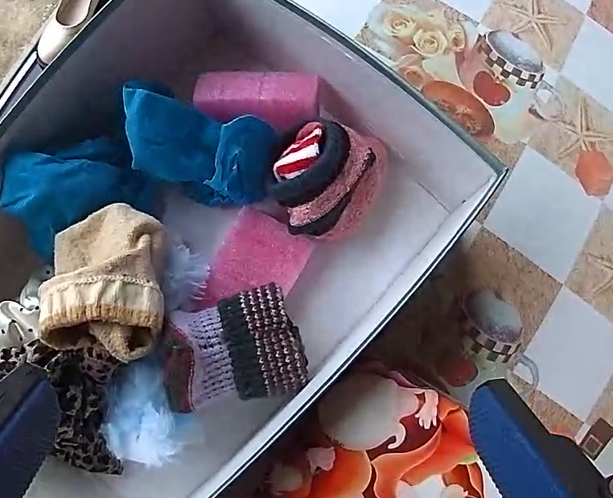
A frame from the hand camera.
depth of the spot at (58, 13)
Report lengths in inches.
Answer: 26 inches
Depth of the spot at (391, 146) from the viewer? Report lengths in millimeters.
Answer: 278 millimeters
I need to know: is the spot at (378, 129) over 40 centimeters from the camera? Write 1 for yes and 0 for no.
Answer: 0
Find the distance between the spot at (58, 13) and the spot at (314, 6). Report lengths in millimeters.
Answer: 589 millimeters
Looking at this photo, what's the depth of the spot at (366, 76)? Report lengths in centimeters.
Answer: 22 centimeters
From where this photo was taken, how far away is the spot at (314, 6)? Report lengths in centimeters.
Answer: 31 centimeters
